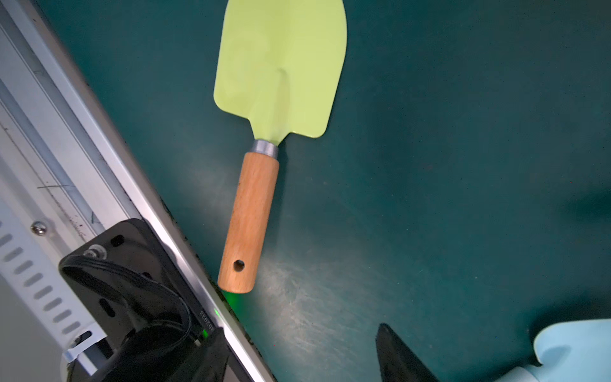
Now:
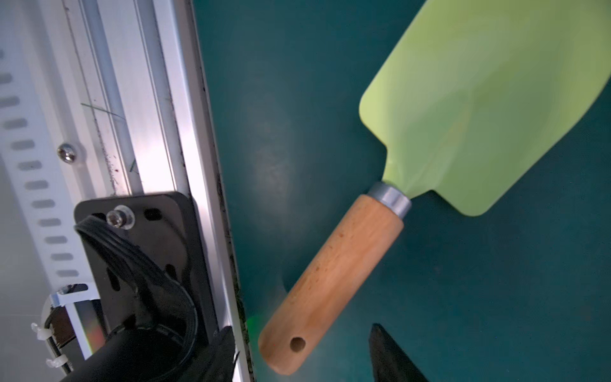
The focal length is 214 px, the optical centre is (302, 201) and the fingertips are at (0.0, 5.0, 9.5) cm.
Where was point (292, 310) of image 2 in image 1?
[228, 246]
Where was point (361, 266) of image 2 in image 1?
[257, 194]
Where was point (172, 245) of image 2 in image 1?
[142, 258]
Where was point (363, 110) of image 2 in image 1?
[219, 102]
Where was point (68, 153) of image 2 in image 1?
[40, 228]
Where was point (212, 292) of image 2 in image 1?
[190, 288]
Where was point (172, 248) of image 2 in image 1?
[143, 260]
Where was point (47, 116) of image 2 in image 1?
[13, 207]
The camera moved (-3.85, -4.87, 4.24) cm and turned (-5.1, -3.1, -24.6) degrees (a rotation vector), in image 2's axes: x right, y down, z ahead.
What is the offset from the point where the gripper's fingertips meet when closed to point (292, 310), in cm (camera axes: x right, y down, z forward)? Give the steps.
Match in image 1: (228, 246)
Lens distortion: small
With the camera's turn undone = (228, 246) rotated by (5.1, 3.1, 24.6) degrees = (233, 195)
Shift in y = 195 − 310 = -115 px
Pixels from centre = 195 − 201 = -6 px
Depth = (focal length × move down − pixels from centre × move ahead) / shift = (214 × (-4.87) − (-6) × 4.24) / (-115) = (-1042.18 − (-25.44)) / (-115) = -1016.74 / (-115) = 8.8 cm
Right of the camera ≈ -0.4 cm
Down from the camera ≈ 4.2 cm
Offset = (right, down, depth) − fingertips = (-0.4, 4.2, 8.8) − (0.0, 5.0, 9.5) = (-0.4, -0.8, -0.7) cm
Would closing now pinch that exact spot? maybe
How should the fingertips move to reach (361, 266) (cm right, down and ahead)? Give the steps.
Match in image 1: (257, 194)
Lens distortion: small
With the camera's turn undone = (257, 194) rotated by (5.1, 3.1, 24.6) degrees = (279, 160)
Shift in y = 160 − 266 = -106 px
Pixels from centre = 160 − 201 = -41 px
Depth = (focal length × move down − pixels from centre × move ahead) / shift = (214 × (-4.87) − (-41) × 4.24) / (-106) = (-1042.18 − (-173.84)) / (-106) = -868.34 / (-106) = 8.2 cm
Right of the camera ≈ 2.3 cm
Down from the camera ≈ 2.3 cm
Offset = (right, down, depth) − fingertips = (2.3, 2.3, 8.2) − (0.0, 5.0, 9.5) = (2.3, -2.7, -1.3) cm
Would closing now pinch that exact spot? no
